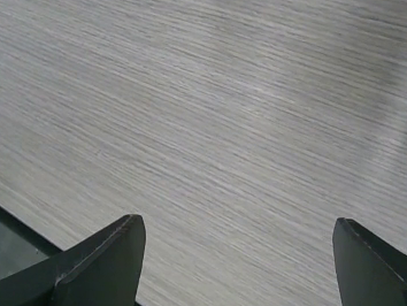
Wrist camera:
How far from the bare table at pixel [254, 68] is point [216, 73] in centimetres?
2.2
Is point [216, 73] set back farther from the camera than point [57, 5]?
No
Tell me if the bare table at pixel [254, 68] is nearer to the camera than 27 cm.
Yes
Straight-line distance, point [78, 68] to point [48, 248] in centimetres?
18.9
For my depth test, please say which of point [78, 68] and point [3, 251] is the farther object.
point [3, 251]
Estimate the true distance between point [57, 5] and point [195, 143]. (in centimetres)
11.6
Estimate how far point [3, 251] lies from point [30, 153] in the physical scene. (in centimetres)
14.9
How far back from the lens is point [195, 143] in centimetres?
24.3
